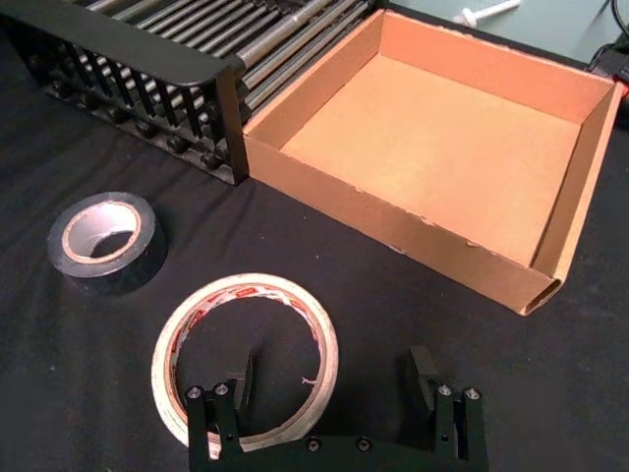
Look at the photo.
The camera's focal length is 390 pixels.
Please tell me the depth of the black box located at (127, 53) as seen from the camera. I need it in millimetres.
209
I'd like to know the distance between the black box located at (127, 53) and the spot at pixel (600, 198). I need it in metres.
0.32
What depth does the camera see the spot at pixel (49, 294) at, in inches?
9
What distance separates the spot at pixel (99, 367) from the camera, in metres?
0.20
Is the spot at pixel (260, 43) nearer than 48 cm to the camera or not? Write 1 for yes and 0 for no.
1
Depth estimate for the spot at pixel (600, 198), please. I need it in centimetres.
27
